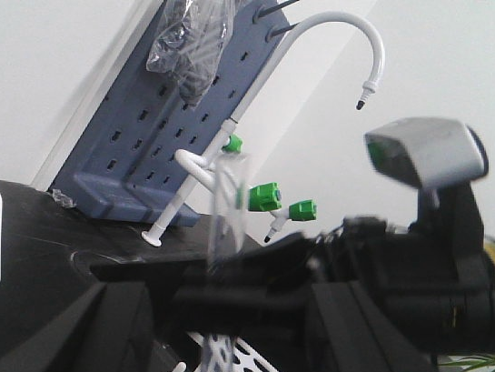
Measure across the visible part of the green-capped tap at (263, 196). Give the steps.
True span ≈ 4.0 cm
Opposite edges: (262, 185), (265, 211)
Apparent span = √((265 − 262)² + (211 − 185)²) = 26 px
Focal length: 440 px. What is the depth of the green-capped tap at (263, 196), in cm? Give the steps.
Distance = focal length × true span ÷ apparent span = 440 × 4.0 ÷ 26 = 67.7 cm
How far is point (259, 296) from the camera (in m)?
0.255
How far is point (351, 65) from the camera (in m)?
1.393
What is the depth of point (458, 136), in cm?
23.4
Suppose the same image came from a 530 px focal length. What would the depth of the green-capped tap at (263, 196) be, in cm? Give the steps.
Distance = focal length × true span ÷ apparent span = 530 × 4.0 ÷ 26 = 81.5 cm
